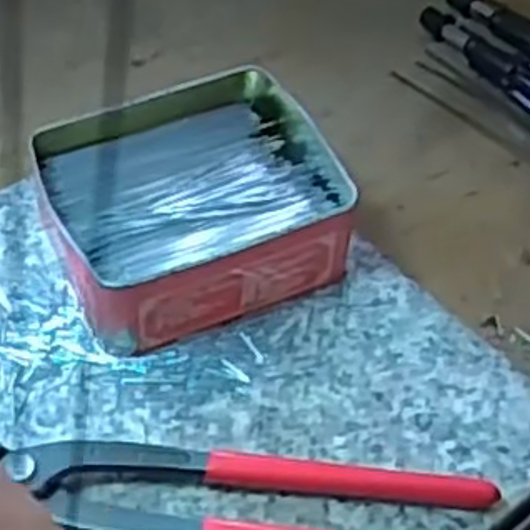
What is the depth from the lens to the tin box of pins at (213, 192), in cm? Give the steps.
Opposite edges: (58, 256), (337, 155)
Actual size parallel to the image plane ~ 13.1 cm
Size in pixels = sqrt((337 - 58)**2 + (256 - 155)**2) = 297 px
Focal length ~ 1040 px
Distance = focal length * actual size / size in pixels = 1040 * 13.1 / 297 = 45.9 cm
